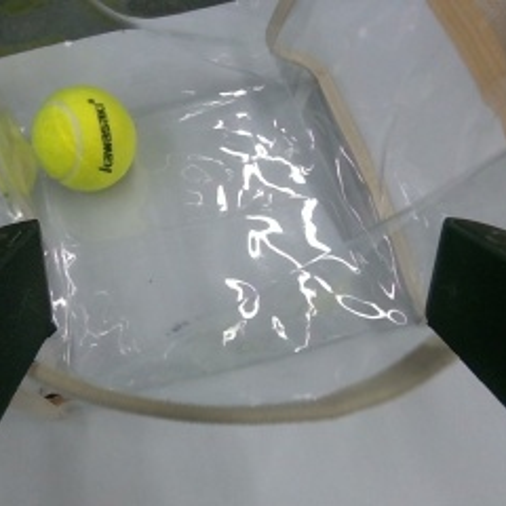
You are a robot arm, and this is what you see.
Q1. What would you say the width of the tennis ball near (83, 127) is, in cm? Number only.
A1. 6.4

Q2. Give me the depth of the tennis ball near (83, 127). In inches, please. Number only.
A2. 10.9

